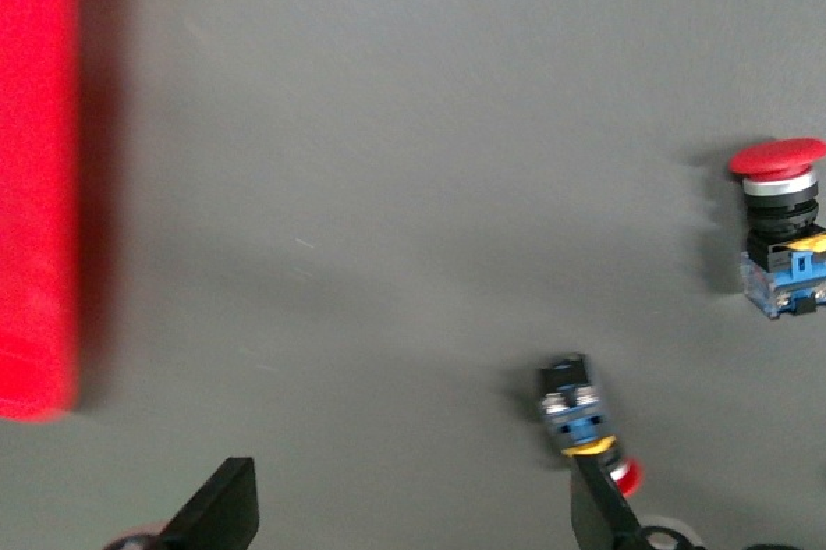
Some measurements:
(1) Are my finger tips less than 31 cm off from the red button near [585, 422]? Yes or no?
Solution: yes
